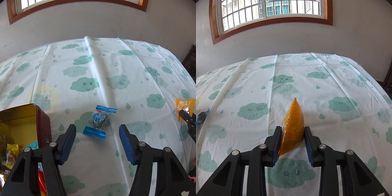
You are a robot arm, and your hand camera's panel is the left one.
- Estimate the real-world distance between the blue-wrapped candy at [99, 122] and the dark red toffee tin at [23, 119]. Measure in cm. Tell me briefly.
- Roughly 16.9 cm in a straight line.
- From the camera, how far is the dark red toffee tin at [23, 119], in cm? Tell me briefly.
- That's 15.3 cm.
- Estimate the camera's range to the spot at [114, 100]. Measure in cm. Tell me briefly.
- Roughly 19.6 cm from the viewpoint.
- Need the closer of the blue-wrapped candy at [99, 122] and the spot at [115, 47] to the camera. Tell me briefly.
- Looks like the blue-wrapped candy at [99, 122].
